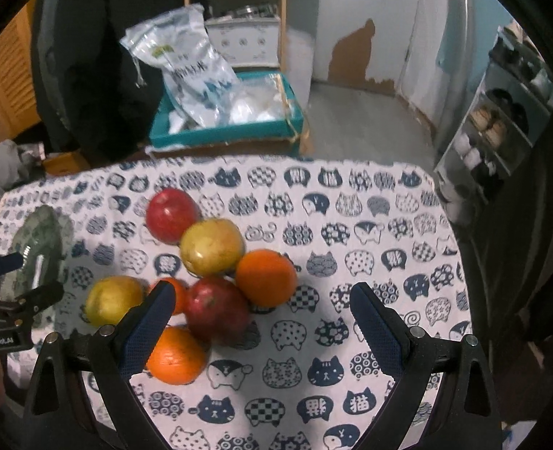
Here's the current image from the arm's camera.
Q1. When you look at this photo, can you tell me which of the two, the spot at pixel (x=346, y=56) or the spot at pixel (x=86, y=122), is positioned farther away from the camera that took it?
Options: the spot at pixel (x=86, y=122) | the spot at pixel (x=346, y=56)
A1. the spot at pixel (x=346, y=56)

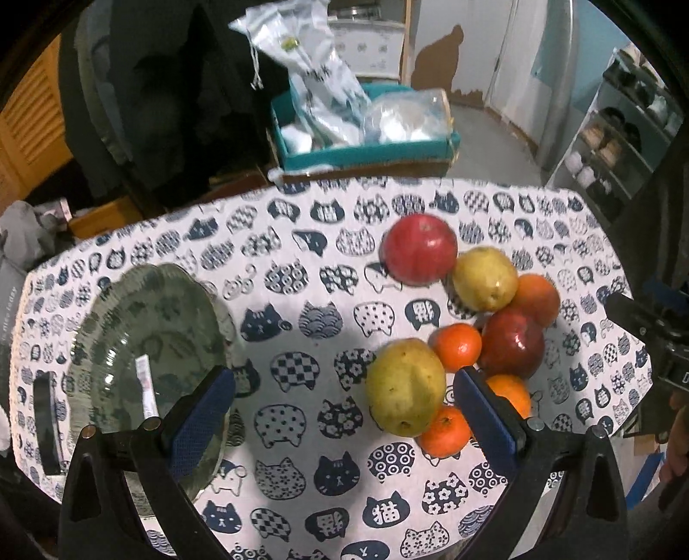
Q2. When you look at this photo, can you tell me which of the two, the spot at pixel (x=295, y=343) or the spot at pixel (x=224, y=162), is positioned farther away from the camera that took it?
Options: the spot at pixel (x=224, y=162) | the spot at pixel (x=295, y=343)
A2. the spot at pixel (x=224, y=162)

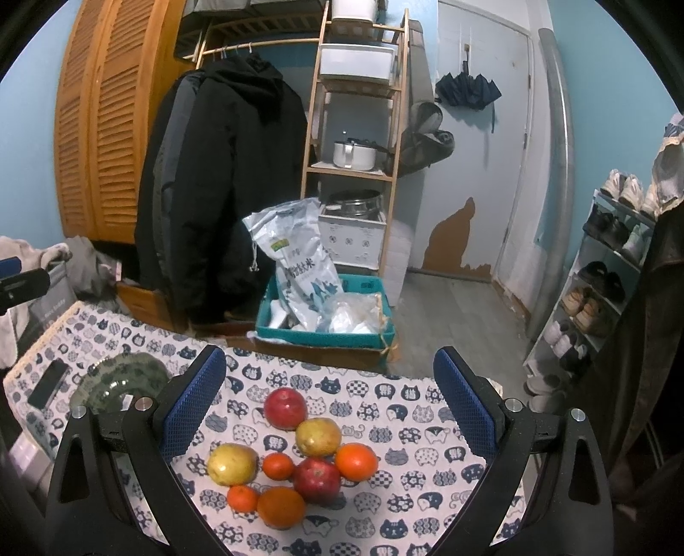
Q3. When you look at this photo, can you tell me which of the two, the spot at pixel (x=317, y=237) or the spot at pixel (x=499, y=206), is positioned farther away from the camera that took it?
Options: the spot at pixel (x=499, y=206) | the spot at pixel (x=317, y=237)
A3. the spot at pixel (x=499, y=206)

